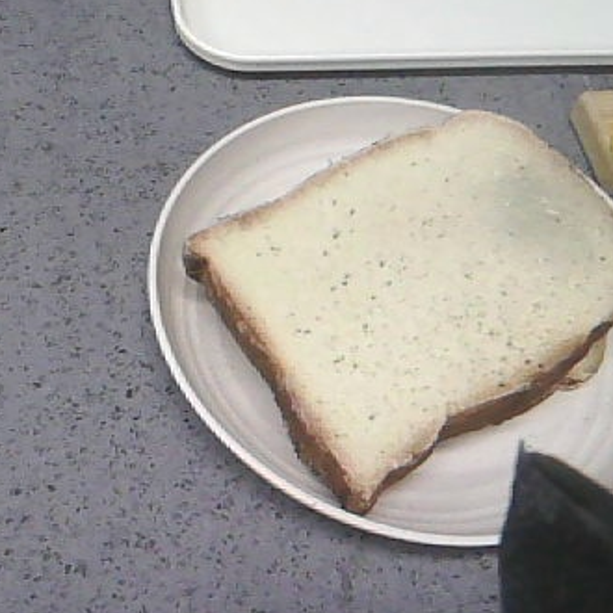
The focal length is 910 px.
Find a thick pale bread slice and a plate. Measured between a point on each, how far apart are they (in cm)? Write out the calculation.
Thick pale bread slice: at (426, 288), depth ≈ 31.5 cm
Plate: at (608, 428), depth ≈ 33.7 cm
Difference in the image plane ≈ 8.7 cm
Depth difference = 33.7 - 31.5 = 2.2 cm
Distance = sqrt(difference in the image plane^2 + depth difference^2) = sqrt(8.7^2 + 2.2^2) = 9.0 cm
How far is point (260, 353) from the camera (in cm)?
30.7
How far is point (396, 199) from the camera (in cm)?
33.0
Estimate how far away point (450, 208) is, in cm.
33.1
